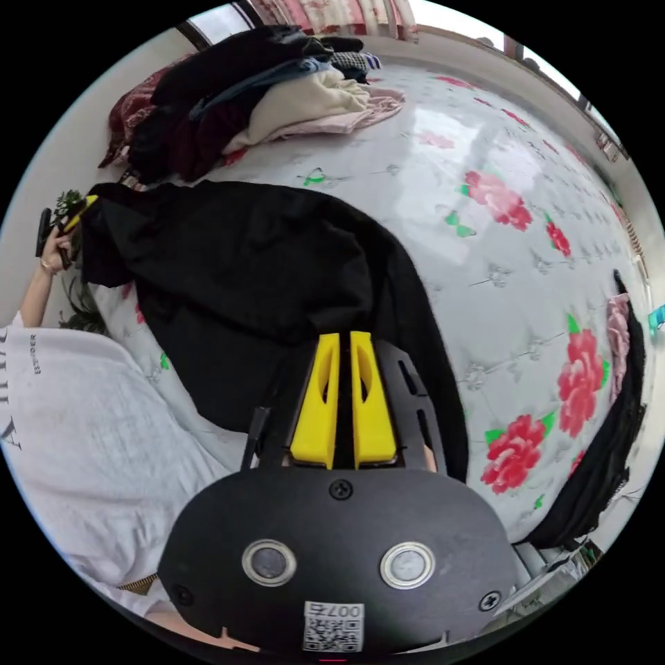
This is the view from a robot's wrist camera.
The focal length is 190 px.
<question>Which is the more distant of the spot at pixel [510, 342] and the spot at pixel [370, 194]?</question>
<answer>The spot at pixel [370, 194]</answer>
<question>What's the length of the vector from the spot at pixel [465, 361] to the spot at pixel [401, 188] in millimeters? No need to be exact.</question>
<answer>~324 mm</answer>
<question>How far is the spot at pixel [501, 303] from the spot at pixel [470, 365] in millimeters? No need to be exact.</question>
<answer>~119 mm</answer>
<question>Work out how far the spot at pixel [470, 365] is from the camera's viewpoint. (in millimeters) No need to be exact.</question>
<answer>~247 mm</answer>
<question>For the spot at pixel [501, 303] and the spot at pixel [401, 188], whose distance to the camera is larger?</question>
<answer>The spot at pixel [401, 188]</answer>
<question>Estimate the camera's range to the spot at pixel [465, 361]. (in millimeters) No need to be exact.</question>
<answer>~248 mm</answer>
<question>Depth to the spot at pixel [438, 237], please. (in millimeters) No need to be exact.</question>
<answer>~269 mm</answer>
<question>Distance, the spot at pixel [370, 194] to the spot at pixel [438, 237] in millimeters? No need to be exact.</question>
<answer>~145 mm</answer>
